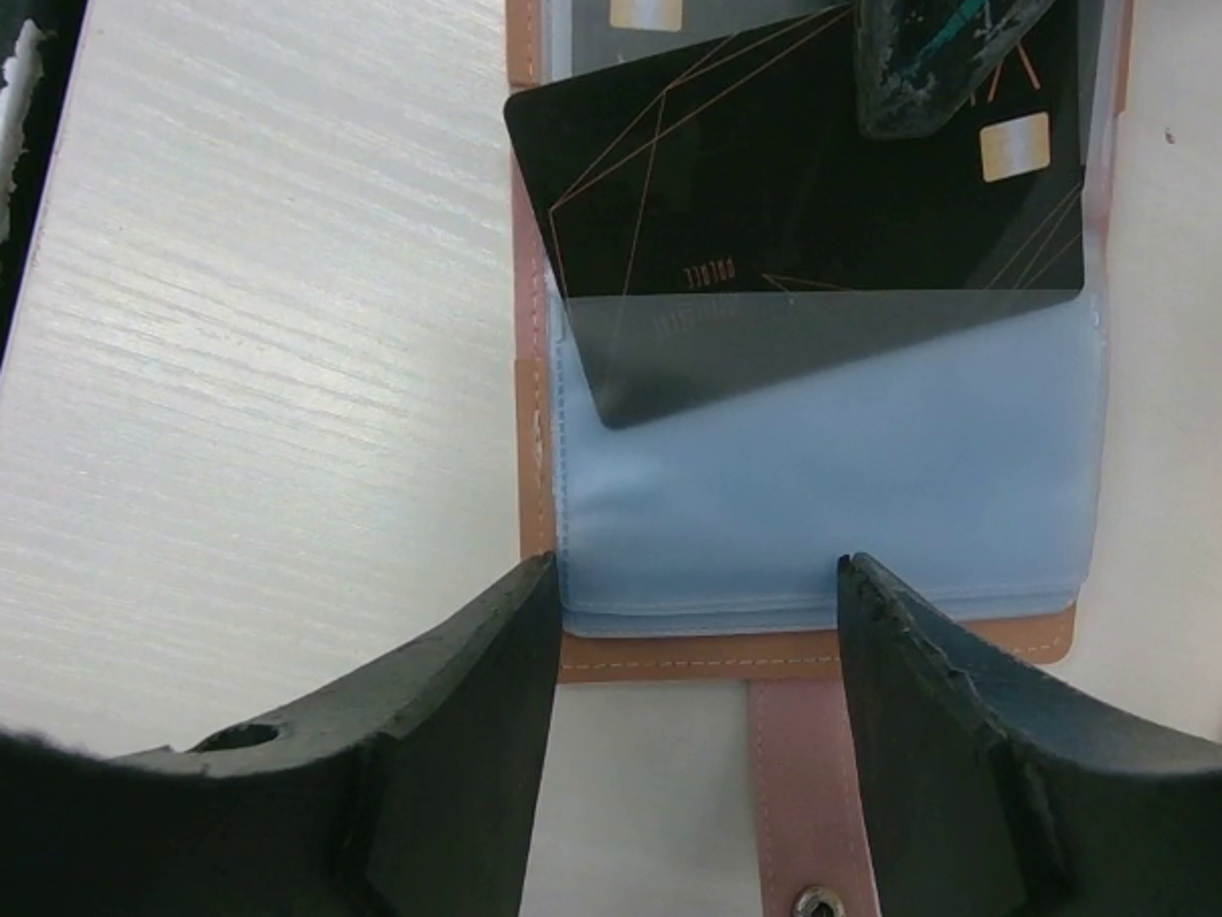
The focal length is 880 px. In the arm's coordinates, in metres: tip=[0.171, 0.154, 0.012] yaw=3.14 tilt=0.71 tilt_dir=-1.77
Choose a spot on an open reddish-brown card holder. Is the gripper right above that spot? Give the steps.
Open reddish-brown card holder: pixel (824, 507)
Spot straight below the gripper: (696, 569)
Error right in the image ~ 0.022 m
Error up in the image ~ 0.010 m
Image right, in the arm's axes = (cos(yaw), sin(yaw)) = (cos(3.14), sin(3.14)) = (-1.000, 0.002)
Image up, in the arm's axes = (-sin(yaw), cos(yaw)) = (-0.002, -1.000)
Move = error right * image right + error up * image up = 0.022 * (-1.000, 0.002) + 0.010 * (-0.002, -1.000) = (-0.022, -0.010) m
Goal = tip + move = (0.171, 0.154) + (-0.022, -0.010) = (0.149, 0.144) m
Length of the move = sqrt((-0.022)**2 + (-0.010)**2) = 0.024 m
Lined up (within 0.02 m)? 0.024 >= 0.02, so no
